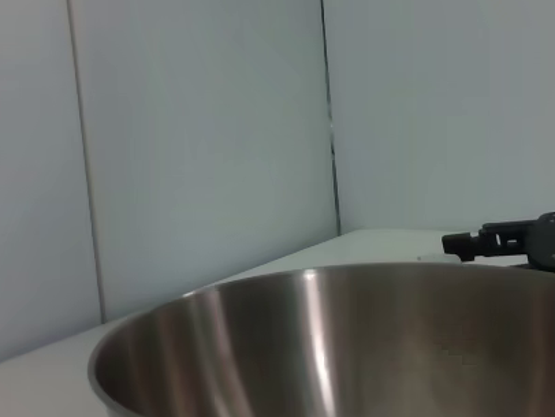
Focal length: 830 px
<question>How far does the point at x=160, y=368 lie from the point of view of this shot?
1) 10.3cm 2) 19.2cm 3) 35.7cm 4) 5.6cm</question>
<answer>3</answer>
<question>How far does the point at x=122, y=190 lie from the point of view of this shot?
1) 100.6cm 2) 50.1cm 3) 71.0cm</question>
<answer>3</answer>
<question>How far does the point at x=172, y=346 lie from the point of view of this shot?
1) 36.8cm 2) 19.4cm</question>
<answer>1</answer>
